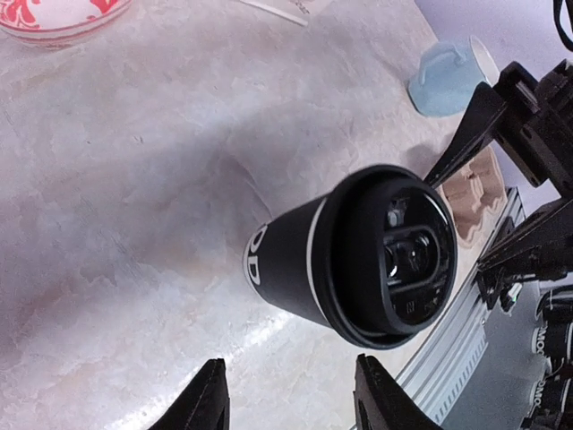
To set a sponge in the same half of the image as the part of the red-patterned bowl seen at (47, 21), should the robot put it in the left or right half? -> Left
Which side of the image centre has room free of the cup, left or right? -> Left
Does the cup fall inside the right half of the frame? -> Yes
